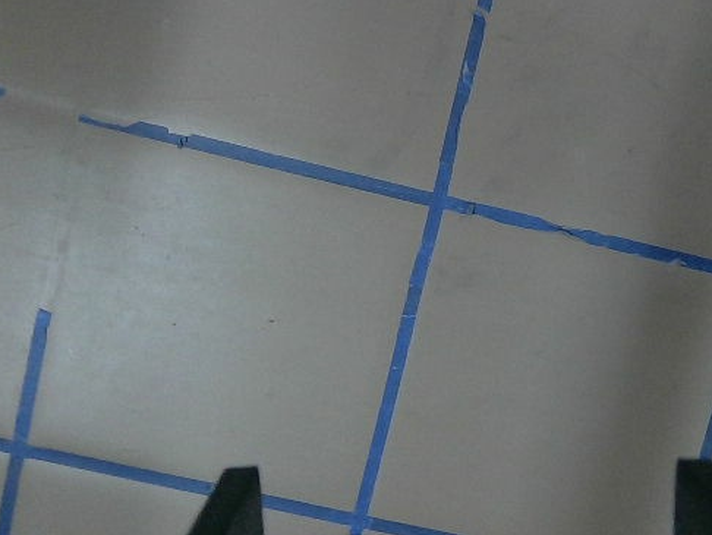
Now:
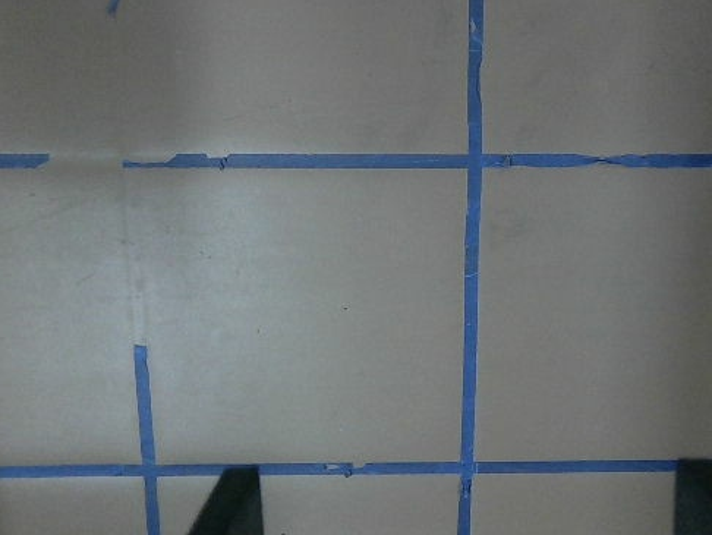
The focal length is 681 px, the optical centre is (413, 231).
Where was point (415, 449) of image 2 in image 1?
[308, 488]
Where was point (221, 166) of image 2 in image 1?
[180, 144]
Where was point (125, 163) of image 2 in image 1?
[81, 117]
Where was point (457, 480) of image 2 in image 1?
[346, 532]
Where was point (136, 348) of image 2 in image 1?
[41, 312]
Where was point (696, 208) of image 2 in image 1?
[647, 301]
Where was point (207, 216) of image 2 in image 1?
[152, 191]
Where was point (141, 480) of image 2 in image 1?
[7, 457]
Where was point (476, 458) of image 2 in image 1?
[371, 512]
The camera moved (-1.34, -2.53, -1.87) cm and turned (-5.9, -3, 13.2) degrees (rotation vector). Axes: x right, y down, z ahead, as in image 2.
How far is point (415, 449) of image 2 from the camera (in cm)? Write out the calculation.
Match in image 1: (308, 488)
Lens distortion: small
With the camera's turn undone = (308, 488) rotated by (5.9, 3, -13.2) degrees = (398, 423)
Disparity in y = 423 - 449 = -26 px
Pixels from centre = 423 - 231 = 192 px
Depth = (focal length × move down - pixels from centre × move ahead) / disparity = (681 × (-2.53) - 192 × (-1.87)) / (-26) = (-1722.93 - (-359.04)) / (-26) = -1363.89 / (-26) = 52.5 cm
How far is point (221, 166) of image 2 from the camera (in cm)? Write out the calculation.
Match in image 1: (180, 144)
Lens distortion: small
With the camera's turn undone = (180, 144) rotated by (5.9, 3, -13.2) degrees = (194, 126)
Disparity in y = 126 - 166 = -40 px
Pixels from centre = 126 - 231 = -105 px
Depth = (focal length × move down - pixels from centre × move ahead) / disparity = (681 × (-2.53) - (-105) × (-1.87)) / (-40) = (-1722.93 - 196.35) / (-40) = -1919.28 / (-40) = 48.0 cm
